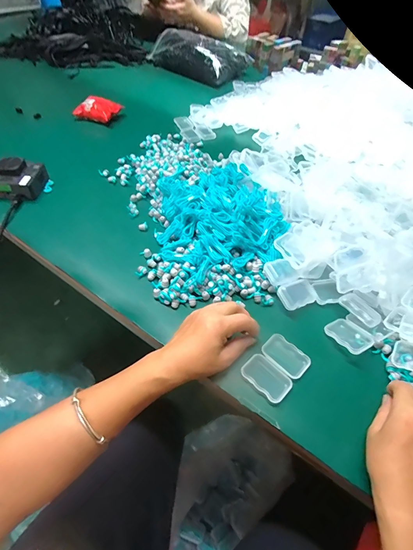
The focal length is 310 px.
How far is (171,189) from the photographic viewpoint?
519 millimetres

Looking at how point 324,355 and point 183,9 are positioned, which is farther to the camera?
point 183,9

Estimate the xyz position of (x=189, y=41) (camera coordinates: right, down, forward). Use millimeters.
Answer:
(-57, -766, 1007)

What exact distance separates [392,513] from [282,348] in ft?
0.591

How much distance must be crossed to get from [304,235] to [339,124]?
0.412 m

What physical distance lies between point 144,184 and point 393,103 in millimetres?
620

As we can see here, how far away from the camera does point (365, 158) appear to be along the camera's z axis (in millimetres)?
683

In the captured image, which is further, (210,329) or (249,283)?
(249,283)

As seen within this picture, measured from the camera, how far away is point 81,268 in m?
0.539

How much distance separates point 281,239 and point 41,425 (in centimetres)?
37.5

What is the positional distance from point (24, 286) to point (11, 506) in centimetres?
112.7

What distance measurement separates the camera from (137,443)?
54.8cm

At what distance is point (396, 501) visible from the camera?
0.862 feet

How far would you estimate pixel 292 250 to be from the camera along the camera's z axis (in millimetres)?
480

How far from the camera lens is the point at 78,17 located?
1084 millimetres

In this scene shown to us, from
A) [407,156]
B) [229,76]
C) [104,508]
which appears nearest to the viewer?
[104,508]

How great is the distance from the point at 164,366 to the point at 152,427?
1.028 feet

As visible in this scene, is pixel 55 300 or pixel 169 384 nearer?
pixel 169 384

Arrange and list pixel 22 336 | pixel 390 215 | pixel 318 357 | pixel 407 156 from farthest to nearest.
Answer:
pixel 22 336 → pixel 407 156 → pixel 390 215 → pixel 318 357

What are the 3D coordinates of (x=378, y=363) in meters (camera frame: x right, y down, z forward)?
(0.217, 0.112, 0.388)

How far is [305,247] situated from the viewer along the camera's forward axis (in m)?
0.481

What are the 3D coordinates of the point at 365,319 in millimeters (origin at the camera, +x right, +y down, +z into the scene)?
(207, 58, 400)

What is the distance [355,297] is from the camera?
0.435m
